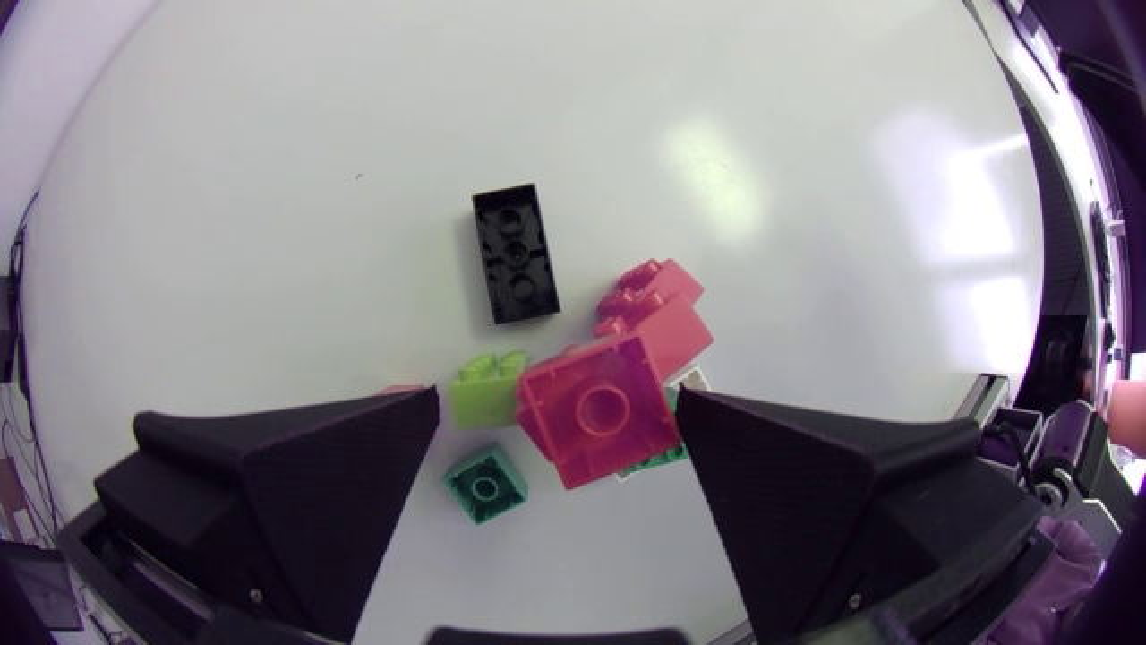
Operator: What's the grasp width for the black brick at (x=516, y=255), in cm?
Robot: 3.1 cm
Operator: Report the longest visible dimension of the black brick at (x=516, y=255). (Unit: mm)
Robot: 63 mm
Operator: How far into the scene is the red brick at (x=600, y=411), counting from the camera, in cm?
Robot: 9.7 cm
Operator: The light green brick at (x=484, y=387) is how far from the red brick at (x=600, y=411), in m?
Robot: 0.063 m
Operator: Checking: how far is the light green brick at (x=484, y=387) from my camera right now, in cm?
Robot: 14.7 cm
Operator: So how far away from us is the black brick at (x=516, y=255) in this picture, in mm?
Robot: 194 mm
